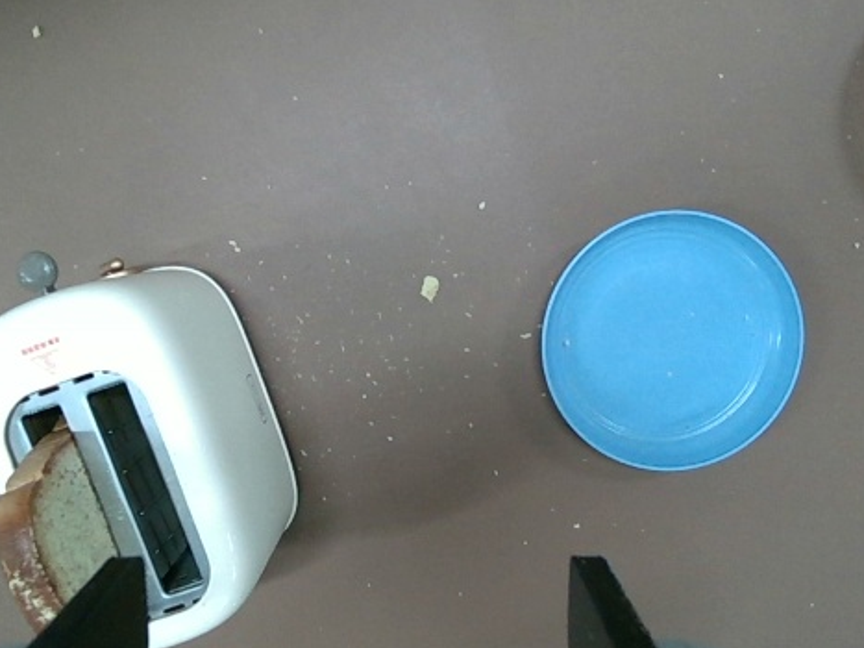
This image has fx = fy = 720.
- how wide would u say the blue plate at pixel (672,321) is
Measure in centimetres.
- 19.5 centimetres.
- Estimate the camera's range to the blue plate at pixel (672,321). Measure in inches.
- 21.8 inches.
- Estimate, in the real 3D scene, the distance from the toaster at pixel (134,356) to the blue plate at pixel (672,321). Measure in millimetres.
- 390 millimetres.
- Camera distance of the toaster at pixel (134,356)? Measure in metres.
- 0.406 metres.
